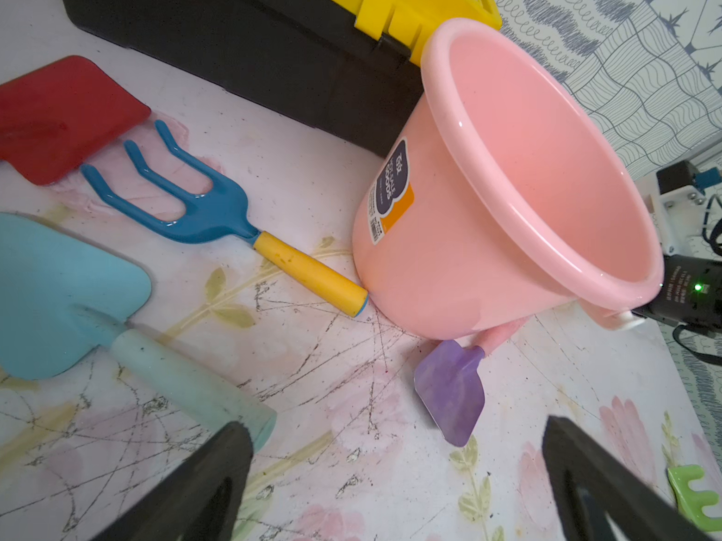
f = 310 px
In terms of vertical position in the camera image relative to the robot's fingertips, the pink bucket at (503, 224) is further up.
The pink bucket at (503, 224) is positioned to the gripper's right.
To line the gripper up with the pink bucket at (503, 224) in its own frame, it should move 0.05 m right and 0.04 m up.
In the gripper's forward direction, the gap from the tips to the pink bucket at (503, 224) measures 0.08 m.
